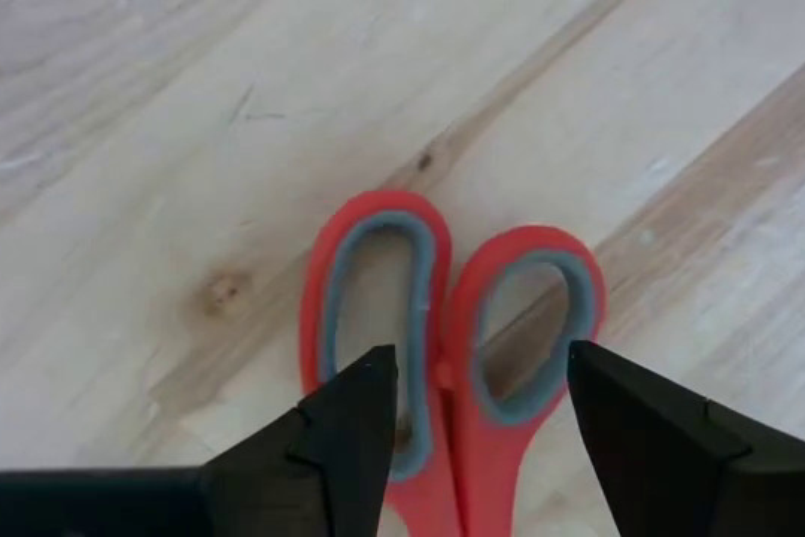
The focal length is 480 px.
Query: To aim at the scissors, must I shift up or down in what my camera sees?
Result: down
Query: how far in front of the tool tip is the scissors, along the approach
(Unit: mm)
Result: 5
Query: Relative to my fingertips, how far to the side is the scissors? (Unit: mm)
Result: 5 left
